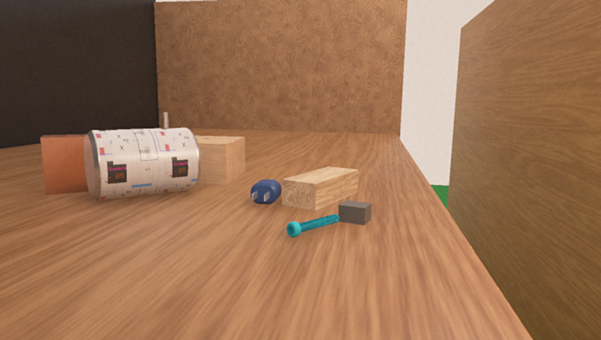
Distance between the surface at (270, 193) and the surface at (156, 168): 12 cm
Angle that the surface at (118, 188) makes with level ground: 56°
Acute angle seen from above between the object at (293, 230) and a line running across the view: 43°
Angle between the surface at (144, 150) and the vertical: 28°
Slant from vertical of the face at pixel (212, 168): 0°
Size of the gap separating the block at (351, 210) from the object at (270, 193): 8 cm
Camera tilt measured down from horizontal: 10°
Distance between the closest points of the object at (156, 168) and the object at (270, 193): 7 cm
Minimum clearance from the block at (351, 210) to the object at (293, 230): 1 cm
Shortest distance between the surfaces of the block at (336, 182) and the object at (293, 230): 5 cm
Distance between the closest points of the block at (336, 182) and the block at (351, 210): 3 cm
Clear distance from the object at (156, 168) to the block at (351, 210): 18 cm
